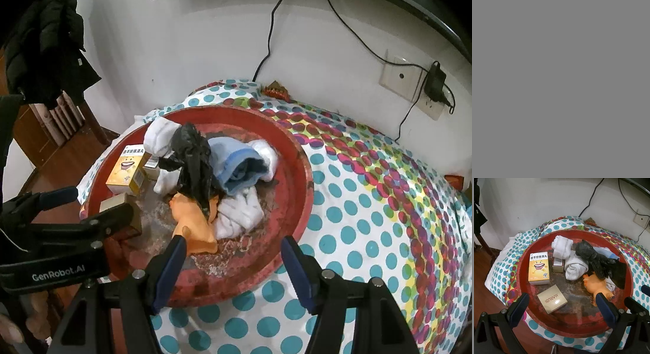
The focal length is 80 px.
Give the depth of the round red tray seen at (576,319) relative to the camera. No need to be exact. Answer in a sentence. Along the camera's viewing axis, the round red tray seen at (576,319) is 0.16 m out.
What's the spatial distance between the orange rubber toy seen at (596,282) and the gold MARUBI box seen at (552,300)? No need to be exact. Answer in a sentence. The orange rubber toy seen at (596,282) and the gold MARUBI box seen at (552,300) sit about 0.10 m from each other.
Is the orange medicine box seen at (539,268) nearer to the point the photo was taken from than the orange rubber toy seen at (596,282)? Write 1 for yes and 0 for no. 0
The small brown box seen at (558,264) or the gold MARUBI box seen at (552,300), farther from camera? Answer in a sentence. Comparing how far the small brown box seen at (558,264) and the gold MARUBI box seen at (552,300) are from the camera, the farther is the small brown box.
